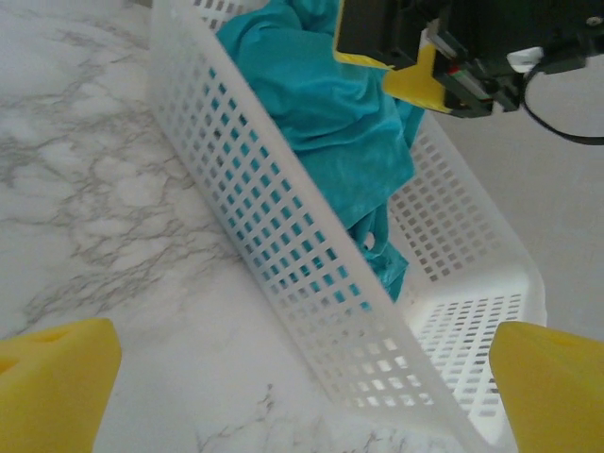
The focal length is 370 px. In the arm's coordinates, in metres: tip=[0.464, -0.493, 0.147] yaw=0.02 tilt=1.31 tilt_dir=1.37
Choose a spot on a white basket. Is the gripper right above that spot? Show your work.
White basket: pixel (283, 255)
Spot straight below the gripper: (128, 425)
Offset right in the image ≈ 0.043 m
Offset up in the image ≈ 0.088 m
Image right, in the arm's axes = (cos(yaw), sin(yaw)) = (cos(0.02), sin(0.02)) = (1.000, 0.020)
Image up, in the arm's axes = (-sin(yaw), cos(yaw)) = (-0.020, 1.000)
Move = offset right × image right + offset up × image up = 0.043 × (1.000, 0.020) + 0.088 × (-0.020, 1.000) = (0.041, 0.089) m
New position = tip + move = (0.464, -0.493) + (0.041, 0.089) = (0.505, -0.404) m
Distance to move = √(0.041² + 0.089²) = 0.098 m
Lined up (within 0.02 m)? 0.098 ≥ 0.02, so no
